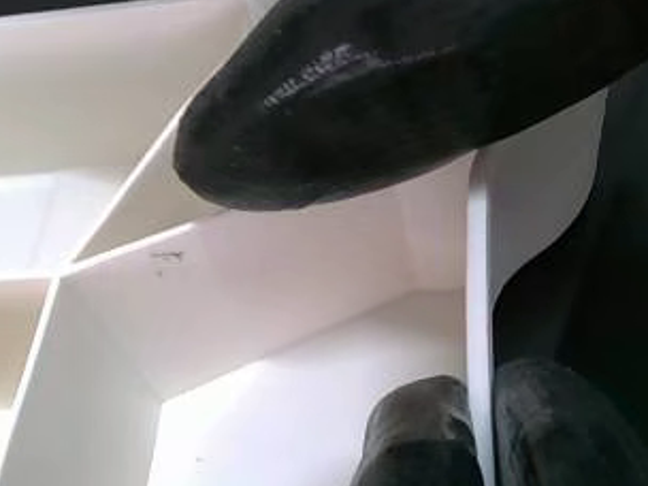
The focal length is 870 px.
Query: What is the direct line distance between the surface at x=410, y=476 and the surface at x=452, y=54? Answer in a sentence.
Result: They're about 44 millimetres apart.
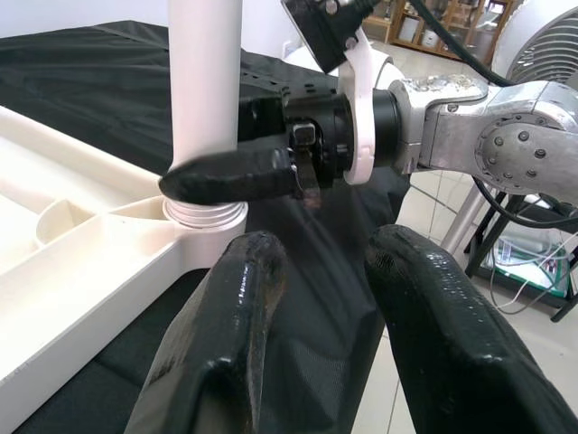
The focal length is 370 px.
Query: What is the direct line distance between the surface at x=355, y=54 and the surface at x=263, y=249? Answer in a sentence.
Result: They're about 140 millimetres apart.
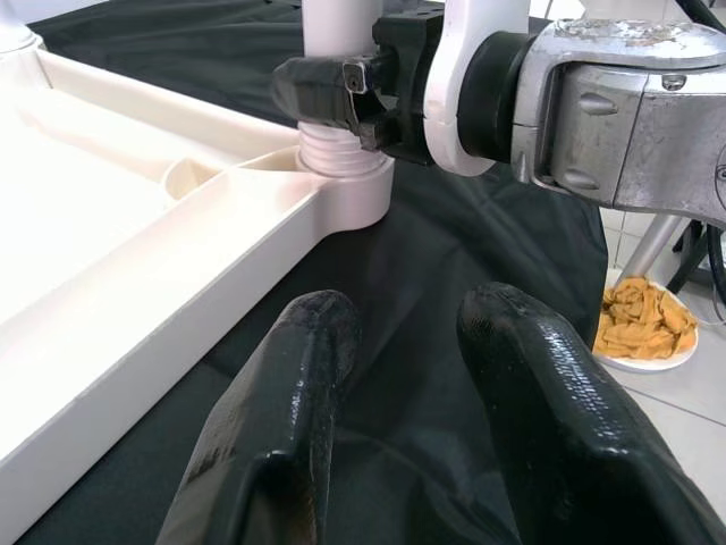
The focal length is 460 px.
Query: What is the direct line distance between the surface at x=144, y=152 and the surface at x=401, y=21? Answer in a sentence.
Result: They're about 200 millimetres apart.
